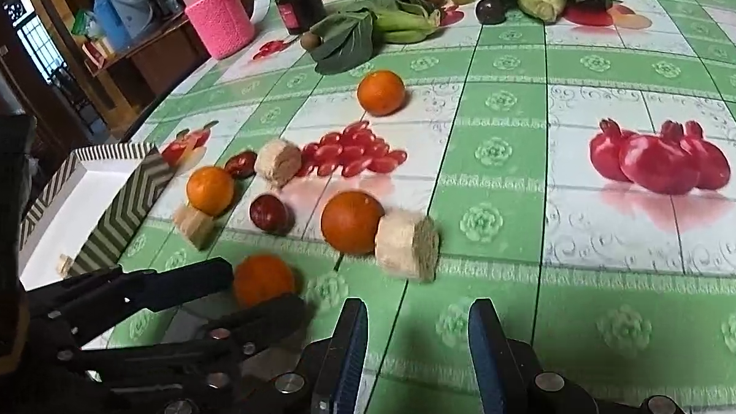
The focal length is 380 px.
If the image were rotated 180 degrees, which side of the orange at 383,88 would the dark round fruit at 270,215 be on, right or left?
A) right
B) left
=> A) right
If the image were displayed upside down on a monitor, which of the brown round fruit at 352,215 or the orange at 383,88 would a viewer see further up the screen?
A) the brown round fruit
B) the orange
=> A) the brown round fruit
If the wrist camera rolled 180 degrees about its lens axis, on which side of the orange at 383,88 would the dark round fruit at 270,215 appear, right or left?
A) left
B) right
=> B) right
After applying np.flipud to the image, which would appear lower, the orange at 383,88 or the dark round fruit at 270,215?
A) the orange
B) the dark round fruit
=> A) the orange
